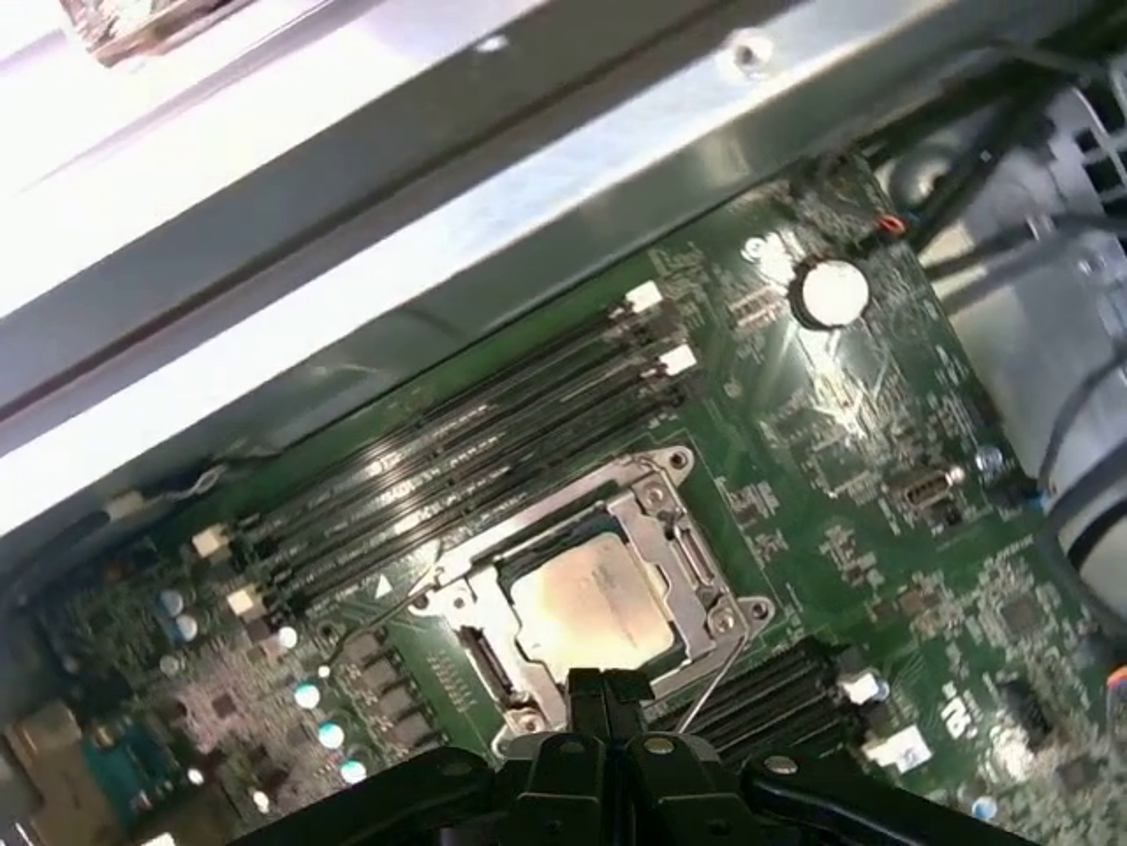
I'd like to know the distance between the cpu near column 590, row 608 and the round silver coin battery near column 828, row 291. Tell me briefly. 0.123 m
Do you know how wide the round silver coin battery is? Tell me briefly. Approximately 0.025 m.
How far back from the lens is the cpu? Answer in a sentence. The cpu sits about 0.220 m away.
